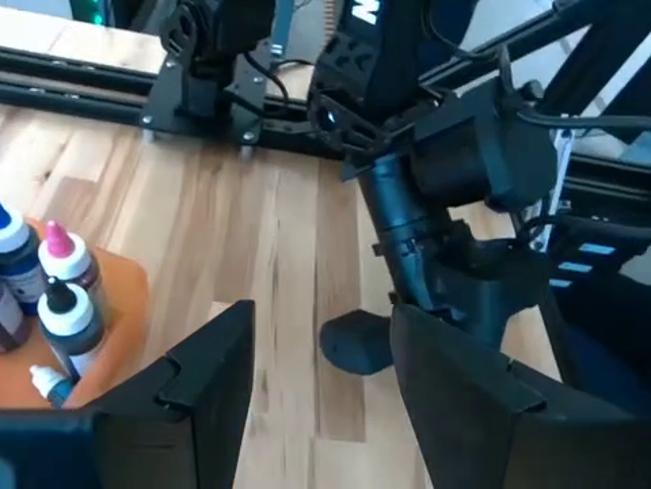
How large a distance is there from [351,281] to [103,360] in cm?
23.5

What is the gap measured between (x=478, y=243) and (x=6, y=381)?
35.2 cm

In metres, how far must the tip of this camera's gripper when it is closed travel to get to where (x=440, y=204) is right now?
0.207

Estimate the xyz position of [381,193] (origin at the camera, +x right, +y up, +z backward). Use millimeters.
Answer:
(38, 35, -303)

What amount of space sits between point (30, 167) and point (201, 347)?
0.466 m

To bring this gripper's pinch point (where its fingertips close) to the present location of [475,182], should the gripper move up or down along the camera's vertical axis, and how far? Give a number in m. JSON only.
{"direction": "up", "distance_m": 0.057}

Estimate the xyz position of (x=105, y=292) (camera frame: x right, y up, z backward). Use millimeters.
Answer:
(-152, -33, -290)

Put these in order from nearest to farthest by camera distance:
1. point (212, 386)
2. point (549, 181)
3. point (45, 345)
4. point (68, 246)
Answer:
point (212, 386) → point (68, 246) → point (549, 181) → point (45, 345)

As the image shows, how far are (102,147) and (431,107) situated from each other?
0.364m

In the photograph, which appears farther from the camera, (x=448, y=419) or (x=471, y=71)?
(x=471, y=71)

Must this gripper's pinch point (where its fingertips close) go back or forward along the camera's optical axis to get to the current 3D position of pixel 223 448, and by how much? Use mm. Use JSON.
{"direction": "back", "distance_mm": 38}

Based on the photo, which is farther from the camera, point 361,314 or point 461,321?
point 361,314

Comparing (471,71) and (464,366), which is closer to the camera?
(464,366)

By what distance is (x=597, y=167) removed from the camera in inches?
24.10

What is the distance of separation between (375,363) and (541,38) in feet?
1.070

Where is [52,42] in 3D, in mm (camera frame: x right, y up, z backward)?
(-374, 276, -571)

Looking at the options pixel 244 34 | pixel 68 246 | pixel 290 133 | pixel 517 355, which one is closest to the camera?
pixel 68 246

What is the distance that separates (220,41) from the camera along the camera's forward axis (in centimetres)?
38.6

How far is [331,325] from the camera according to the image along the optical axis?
12.82 inches

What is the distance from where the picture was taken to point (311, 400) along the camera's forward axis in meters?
0.347

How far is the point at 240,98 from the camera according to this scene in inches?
19.48

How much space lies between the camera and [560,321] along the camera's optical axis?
0.476 meters

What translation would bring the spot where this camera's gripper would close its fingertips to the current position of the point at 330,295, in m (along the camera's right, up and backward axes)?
(0.002, -0.028, -0.306)

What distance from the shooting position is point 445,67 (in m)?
0.440

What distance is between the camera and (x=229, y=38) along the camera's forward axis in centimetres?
39.0

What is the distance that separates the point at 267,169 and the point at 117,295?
0.255m

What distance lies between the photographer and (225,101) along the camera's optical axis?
0.482 m
